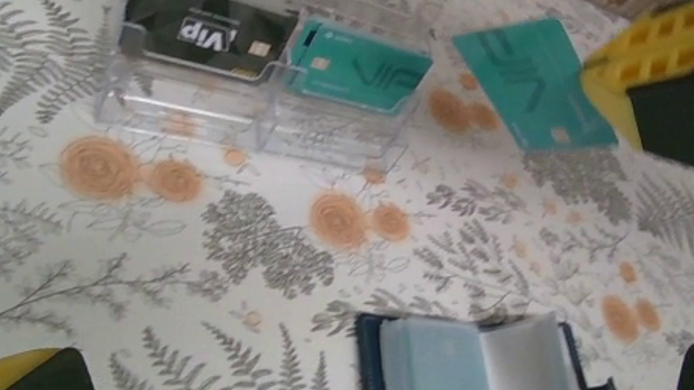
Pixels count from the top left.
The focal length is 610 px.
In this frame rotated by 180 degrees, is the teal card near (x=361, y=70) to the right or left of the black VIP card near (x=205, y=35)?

left

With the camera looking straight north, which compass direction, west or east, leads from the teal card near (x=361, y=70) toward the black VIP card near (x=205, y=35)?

west

